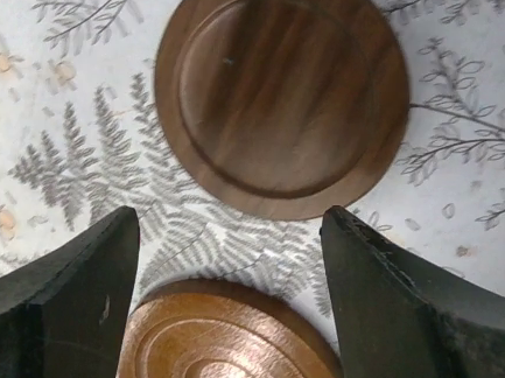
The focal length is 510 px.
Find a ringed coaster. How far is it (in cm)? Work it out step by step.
Location: (283, 83)
Edges: (155, 89), (407, 89)
Span in pixels = 407 - 155 = 252 px
Real span ~ 8.7 cm
Distance = focal length * real span / span in pixels = 510 * 8.7 / 252 = 17.6 cm
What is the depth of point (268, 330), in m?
0.200
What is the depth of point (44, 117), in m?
0.218
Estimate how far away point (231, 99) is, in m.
0.177
